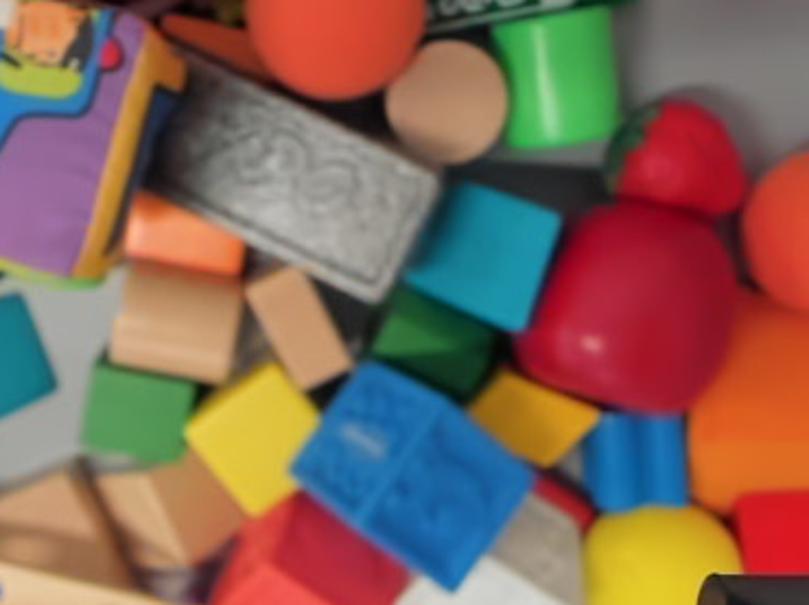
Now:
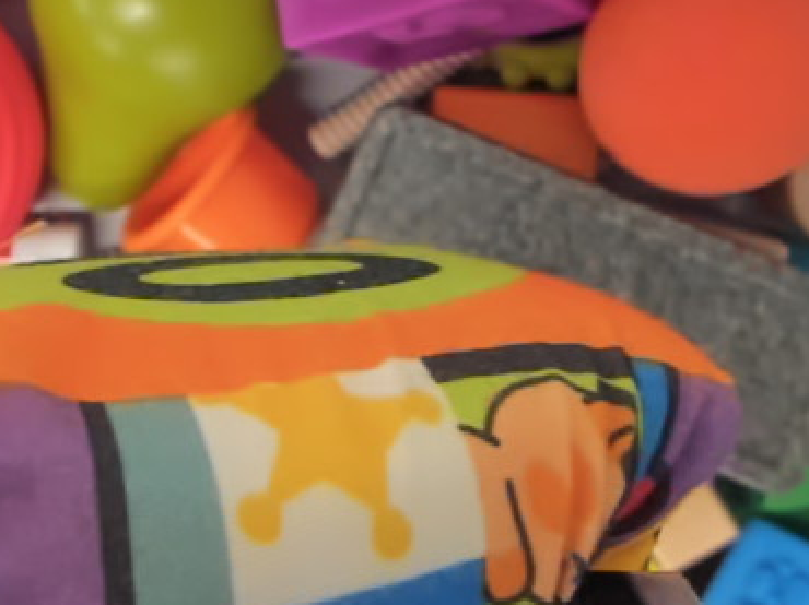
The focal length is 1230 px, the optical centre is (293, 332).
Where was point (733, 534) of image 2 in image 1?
[348, 364]
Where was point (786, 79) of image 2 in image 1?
[363, 12]
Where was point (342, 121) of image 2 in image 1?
hidden
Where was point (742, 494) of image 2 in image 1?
[365, 344]
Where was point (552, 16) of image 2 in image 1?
out of view
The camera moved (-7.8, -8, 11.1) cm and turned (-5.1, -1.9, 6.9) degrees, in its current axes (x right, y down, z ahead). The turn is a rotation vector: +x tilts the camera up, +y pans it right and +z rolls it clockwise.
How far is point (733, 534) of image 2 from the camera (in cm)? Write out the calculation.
In image 1: (348, 364)
Lens distortion: small
Corrected for the turn = (348, 364) rotated by (5.1, 1.9, -6.9) degrees = (386, 245)
Shift in x = 386 - 733 = -347 px
Pixels from centre = 386 - 293 = 93 px
Depth = (focal length · move right - pixels from centre · move ahead) / shift = (1230 · (-7.8) - 93 · 11.1) / (-347) = (-9594 - 1032.3) / (-347) = -10626.3 / (-347) = 30.6 cm
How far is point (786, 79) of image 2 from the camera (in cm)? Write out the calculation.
In image 1: (363, 12)
Lens distortion: small
Corrected for the turn = (363, 12) rotated by (5.1, 1.9, -6.9) degrees = (360, -117)
Shift in x = 360 - 786 = -426 px
Pixels from centre = 360 - 293 = 67 px
Depth = (focal length · move right - pixels from centre · move ahead) / shift = (1230 · (-7.8) - 67 · 11.1) / (-426) = (-9594 - 743.7) / (-426) = -10337.7 / (-426) = 24.3 cm
